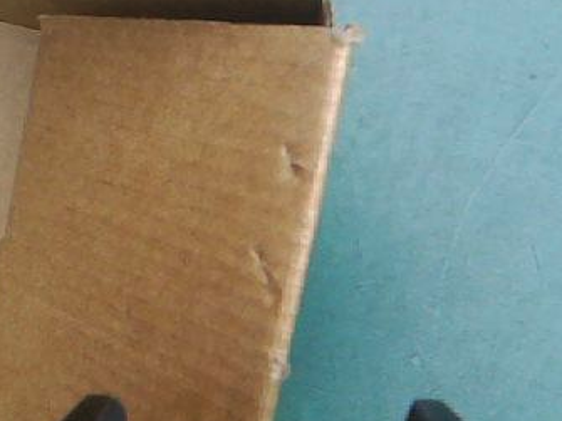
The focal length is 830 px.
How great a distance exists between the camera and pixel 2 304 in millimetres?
236

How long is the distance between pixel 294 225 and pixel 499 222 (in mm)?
130

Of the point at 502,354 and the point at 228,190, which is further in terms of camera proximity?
the point at 502,354

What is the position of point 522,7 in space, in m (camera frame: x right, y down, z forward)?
(0.072, -0.060, 0.254)

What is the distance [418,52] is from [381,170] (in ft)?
0.120

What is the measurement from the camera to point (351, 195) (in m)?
0.252

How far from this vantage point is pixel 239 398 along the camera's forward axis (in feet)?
0.479

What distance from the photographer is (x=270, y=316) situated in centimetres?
14.2

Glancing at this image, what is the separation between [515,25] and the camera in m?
0.254

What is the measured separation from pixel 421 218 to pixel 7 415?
0.132 metres

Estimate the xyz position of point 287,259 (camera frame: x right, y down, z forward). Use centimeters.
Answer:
(0.1, 0.8, 14.0)

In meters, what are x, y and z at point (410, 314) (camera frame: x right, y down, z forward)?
(0.039, 0.032, 0.253)

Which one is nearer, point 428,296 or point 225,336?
point 225,336

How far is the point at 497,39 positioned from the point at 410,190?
2.04 inches

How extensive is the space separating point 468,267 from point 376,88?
6.1 centimetres

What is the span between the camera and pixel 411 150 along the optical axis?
0.253 metres

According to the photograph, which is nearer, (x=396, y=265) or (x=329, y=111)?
(x=329, y=111)

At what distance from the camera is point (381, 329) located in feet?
0.831

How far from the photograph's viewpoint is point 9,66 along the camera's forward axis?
9.68 inches

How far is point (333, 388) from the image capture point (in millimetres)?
253
